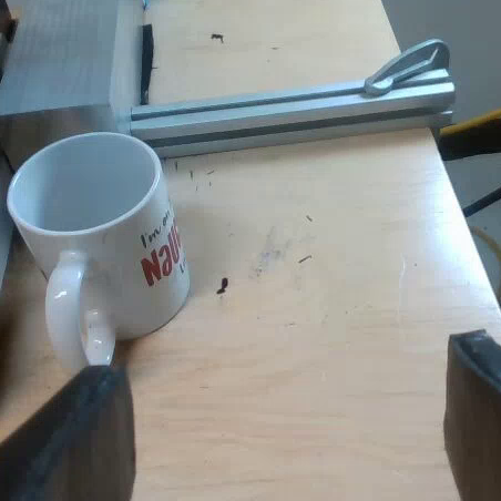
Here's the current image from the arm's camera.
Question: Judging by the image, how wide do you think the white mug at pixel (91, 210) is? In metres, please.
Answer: 0.074 metres.

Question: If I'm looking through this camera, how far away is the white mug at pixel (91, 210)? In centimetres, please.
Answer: 41.4 centimetres.

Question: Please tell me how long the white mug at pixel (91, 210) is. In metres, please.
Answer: 0.120 metres.

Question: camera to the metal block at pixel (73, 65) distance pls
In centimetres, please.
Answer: 46.6 centimetres.

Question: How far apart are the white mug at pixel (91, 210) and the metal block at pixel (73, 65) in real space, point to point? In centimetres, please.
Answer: 11.7 centimetres.

